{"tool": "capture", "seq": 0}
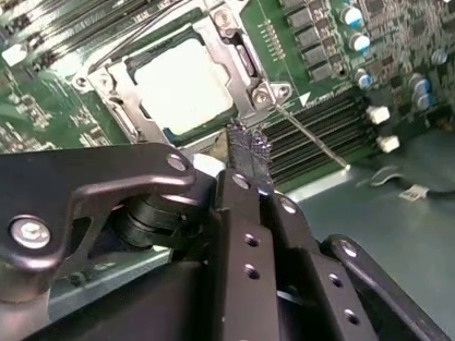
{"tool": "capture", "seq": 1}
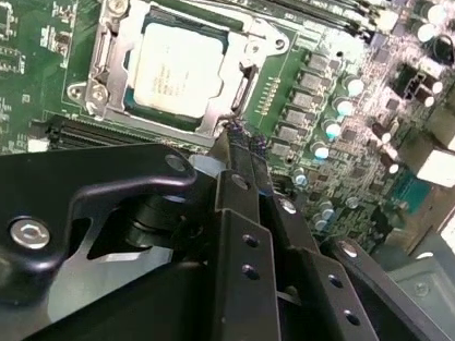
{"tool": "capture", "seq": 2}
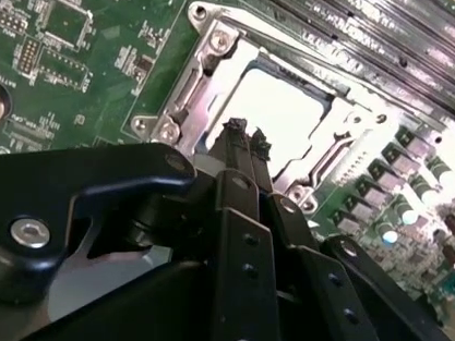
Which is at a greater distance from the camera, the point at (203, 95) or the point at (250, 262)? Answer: The point at (203, 95).
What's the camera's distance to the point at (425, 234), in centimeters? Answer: Roughly 23.7 centimeters.
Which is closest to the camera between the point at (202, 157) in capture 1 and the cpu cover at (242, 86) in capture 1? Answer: The point at (202, 157) in capture 1.
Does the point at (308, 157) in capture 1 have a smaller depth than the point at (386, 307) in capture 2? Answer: No.
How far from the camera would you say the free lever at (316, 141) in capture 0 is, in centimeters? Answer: Roughly 25.5 centimeters.
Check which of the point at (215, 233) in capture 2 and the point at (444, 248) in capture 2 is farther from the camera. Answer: The point at (444, 248) in capture 2.
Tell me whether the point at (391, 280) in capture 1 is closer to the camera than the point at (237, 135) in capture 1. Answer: Yes.
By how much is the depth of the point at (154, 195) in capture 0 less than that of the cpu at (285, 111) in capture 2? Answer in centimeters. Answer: 8.4 centimeters.
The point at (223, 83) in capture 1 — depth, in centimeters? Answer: Roughly 22.3 centimeters.
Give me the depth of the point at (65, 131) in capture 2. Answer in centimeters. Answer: Roughly 19.7 centimeters.
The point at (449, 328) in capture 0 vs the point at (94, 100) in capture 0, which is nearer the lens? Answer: The point at (449, 328) in capture 0.
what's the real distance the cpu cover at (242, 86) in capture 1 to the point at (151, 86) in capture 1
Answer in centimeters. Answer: Roughly 4.7 centimeters.
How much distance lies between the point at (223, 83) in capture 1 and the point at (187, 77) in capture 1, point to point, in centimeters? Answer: Roughly 1.9 centimeters.
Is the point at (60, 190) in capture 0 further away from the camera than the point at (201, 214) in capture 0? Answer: No.
